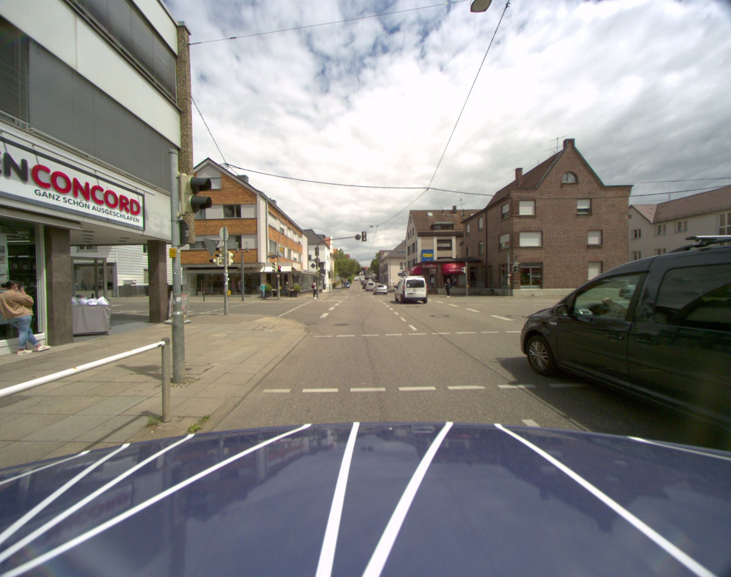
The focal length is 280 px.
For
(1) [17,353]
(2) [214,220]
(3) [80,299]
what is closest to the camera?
(1) [17,353]

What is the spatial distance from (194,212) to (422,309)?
13.2 m

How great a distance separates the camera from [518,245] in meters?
26.0

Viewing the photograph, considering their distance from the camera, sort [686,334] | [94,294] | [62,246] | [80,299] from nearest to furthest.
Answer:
[686,334], [62,246], [80,299], [94,294]

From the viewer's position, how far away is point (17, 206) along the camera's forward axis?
16.5 feet

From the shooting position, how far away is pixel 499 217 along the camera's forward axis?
2869cm

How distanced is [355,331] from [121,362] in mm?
6111

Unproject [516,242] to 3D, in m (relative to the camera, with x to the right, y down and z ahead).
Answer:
(14.03, -4.32, 26.06)

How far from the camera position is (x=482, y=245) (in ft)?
110

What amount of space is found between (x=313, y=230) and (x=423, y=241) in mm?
23615

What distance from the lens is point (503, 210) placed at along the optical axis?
28.0m

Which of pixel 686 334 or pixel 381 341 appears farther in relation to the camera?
pixel 381 341

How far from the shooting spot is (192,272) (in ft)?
84.0

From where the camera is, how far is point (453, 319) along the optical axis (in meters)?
11.9

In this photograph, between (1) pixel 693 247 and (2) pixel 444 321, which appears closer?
(2) pixel 444 321

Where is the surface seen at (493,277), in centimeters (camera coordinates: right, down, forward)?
(1386, -120, 3021)

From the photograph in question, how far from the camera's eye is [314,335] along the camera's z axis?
29.1 ft

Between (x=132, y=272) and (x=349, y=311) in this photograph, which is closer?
(x=349, y=311)

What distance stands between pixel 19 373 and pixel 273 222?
2582 centimetres

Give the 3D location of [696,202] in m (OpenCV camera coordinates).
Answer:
(34.22, -8.87, 29.46)

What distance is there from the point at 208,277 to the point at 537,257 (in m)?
33.2

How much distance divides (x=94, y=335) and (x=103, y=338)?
467 mm

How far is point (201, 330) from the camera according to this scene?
9038mm
